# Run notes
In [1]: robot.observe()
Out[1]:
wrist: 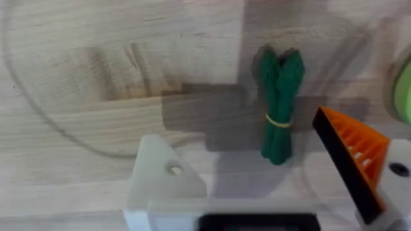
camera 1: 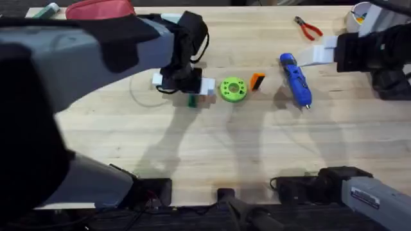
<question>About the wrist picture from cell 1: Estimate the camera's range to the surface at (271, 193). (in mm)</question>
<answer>240 millimeters</answer>
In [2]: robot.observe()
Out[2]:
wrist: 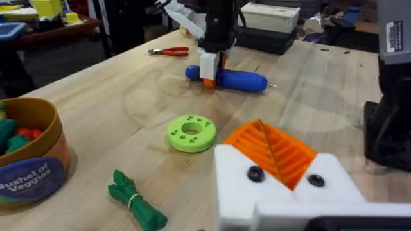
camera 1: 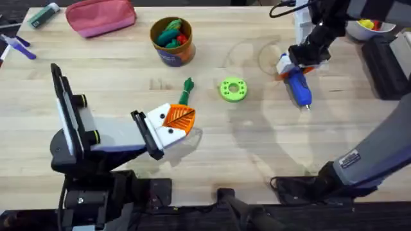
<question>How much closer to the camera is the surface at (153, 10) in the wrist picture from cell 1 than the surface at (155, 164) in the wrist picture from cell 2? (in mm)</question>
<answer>201 millimeters</answer>
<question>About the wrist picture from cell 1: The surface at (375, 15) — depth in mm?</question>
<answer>175 millimeters</answer>
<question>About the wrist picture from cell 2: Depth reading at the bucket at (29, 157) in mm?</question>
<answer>275 millimeters</answer>
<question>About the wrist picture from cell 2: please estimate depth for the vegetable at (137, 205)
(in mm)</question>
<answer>293 millimeters</answer>
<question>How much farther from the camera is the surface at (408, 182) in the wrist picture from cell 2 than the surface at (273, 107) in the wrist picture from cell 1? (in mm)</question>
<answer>178 millimeters</answer>
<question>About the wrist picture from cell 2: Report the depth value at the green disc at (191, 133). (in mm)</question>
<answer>438 millimeters</answer>
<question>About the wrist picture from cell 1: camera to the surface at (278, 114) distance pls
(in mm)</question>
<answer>186 millimeters</answer>
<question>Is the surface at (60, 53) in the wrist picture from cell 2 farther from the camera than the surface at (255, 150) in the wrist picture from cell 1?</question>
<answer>Yes</answer>
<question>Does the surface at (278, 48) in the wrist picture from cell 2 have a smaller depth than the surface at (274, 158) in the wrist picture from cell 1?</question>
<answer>No</answer>
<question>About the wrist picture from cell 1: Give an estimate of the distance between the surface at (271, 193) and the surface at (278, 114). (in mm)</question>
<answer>98 millimeters</answer>
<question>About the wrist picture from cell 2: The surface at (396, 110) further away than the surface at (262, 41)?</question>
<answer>No</answer>
